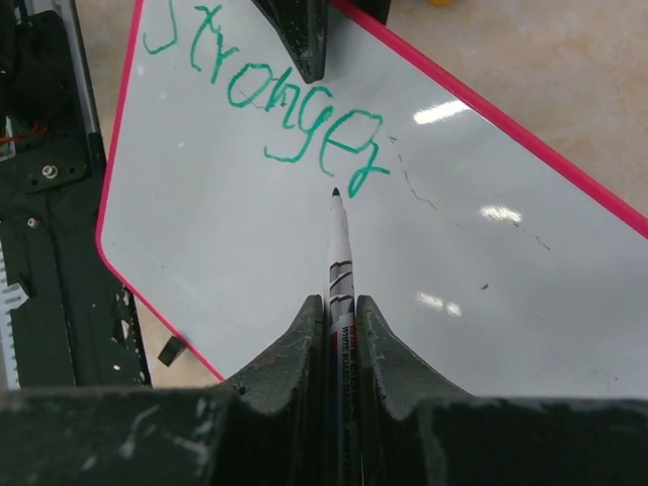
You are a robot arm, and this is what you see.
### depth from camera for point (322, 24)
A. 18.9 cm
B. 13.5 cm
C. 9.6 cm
A. 18.9 cm

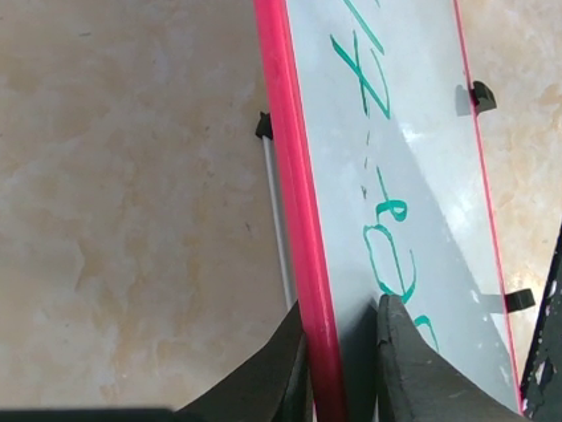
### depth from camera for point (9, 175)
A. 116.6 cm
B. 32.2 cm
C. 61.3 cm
B. 32.2 cm

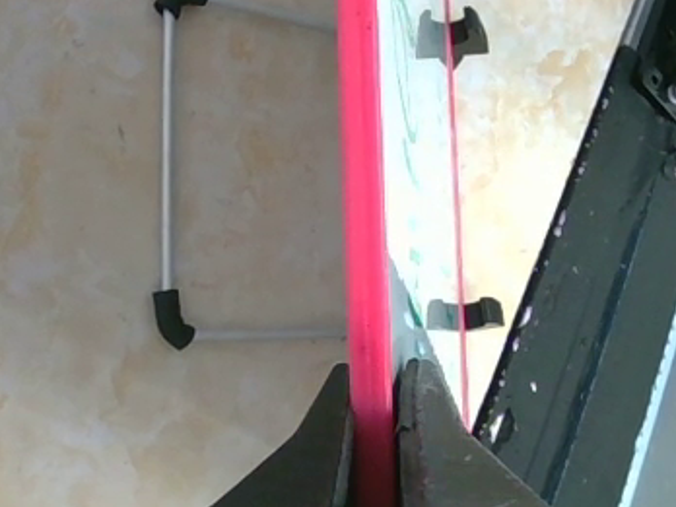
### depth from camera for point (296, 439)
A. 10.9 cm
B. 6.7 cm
A. 10.9 cm

